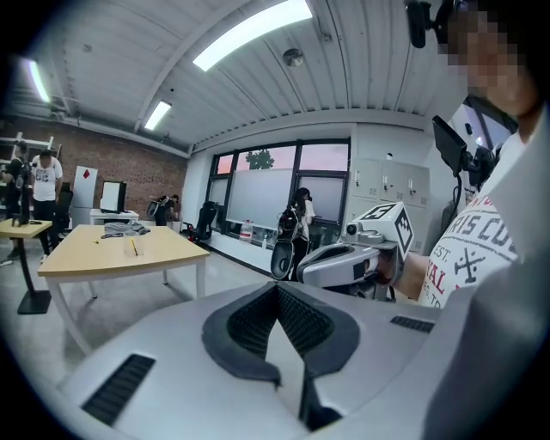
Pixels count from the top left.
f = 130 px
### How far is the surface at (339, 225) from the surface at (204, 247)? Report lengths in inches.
124.3 inches or so.

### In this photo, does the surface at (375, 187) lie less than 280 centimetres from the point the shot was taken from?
Yes.

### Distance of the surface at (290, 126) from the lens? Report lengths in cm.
Depth: 205.8 centimetres.

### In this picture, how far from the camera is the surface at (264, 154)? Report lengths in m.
It's about 2.751 metres away.

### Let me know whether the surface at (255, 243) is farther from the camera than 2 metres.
Yes.

